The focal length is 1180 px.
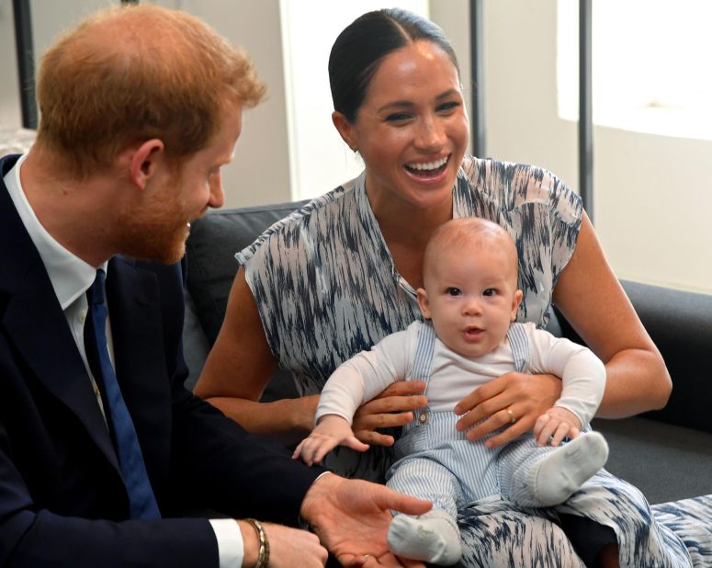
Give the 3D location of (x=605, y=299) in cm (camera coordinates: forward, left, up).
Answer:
(228, -48, -3)

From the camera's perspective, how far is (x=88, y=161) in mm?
1647

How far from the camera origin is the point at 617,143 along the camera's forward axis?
15.7ft

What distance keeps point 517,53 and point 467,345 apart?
305 cm

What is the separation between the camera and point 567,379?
2.03m

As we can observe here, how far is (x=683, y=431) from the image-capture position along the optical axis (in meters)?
2.94

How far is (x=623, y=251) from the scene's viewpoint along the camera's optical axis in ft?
16.3

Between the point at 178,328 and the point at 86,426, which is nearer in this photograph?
the point at 86,426

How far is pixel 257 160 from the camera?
4.84 meters

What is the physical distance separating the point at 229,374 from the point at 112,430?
0.54 m

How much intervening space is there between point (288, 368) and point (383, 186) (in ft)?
1.42

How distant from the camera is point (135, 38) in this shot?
1.63 m

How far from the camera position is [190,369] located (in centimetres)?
280

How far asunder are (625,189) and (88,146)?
3541mm

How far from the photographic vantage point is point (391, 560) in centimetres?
183

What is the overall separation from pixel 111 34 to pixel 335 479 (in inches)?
32.1

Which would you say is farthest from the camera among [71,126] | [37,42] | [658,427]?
[37,42]

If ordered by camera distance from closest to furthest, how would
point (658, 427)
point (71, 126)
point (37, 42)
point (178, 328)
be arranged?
point (71, 126)
point (178, 328)
point (658, 427)
point (37, 42)

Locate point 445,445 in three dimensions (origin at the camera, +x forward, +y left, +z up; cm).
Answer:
(204, -15, -28)

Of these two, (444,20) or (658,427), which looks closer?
(658,427)

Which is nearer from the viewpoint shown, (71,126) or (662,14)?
(71,126)

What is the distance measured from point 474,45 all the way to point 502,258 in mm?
2581

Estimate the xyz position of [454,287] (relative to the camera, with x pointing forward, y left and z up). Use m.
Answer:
(2.05, -0.17, -0.01)
